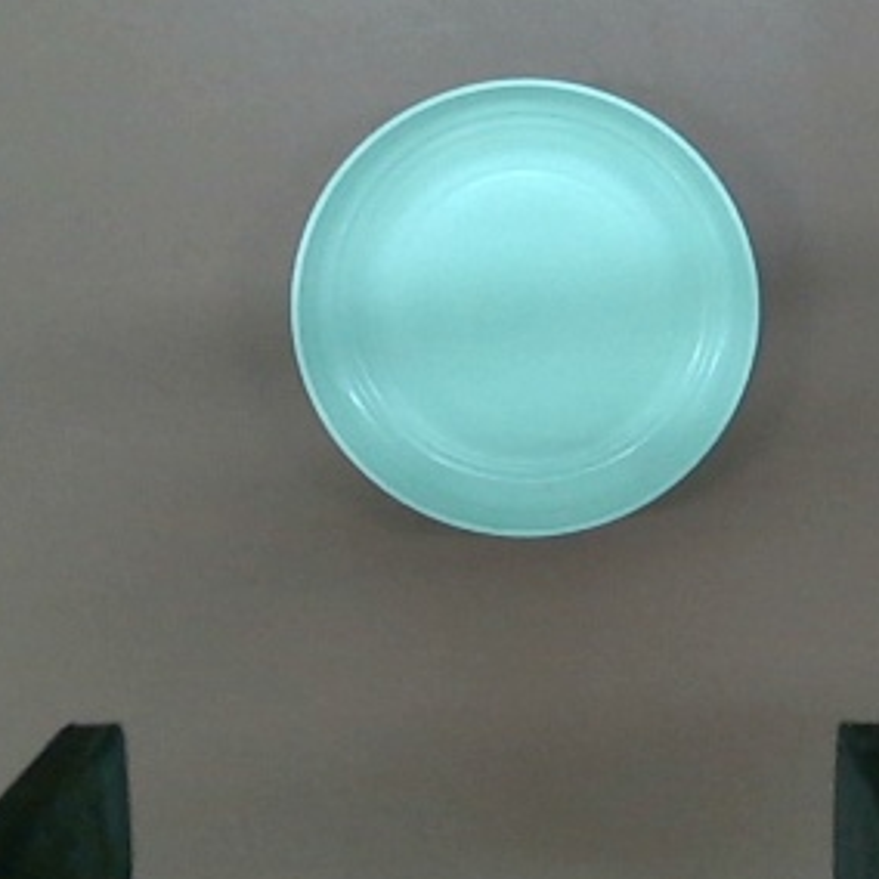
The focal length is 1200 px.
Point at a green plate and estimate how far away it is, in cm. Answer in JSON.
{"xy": [527, 280], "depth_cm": 53.1}
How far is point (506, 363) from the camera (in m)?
0.537
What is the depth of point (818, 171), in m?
0.527
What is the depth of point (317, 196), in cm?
52.7
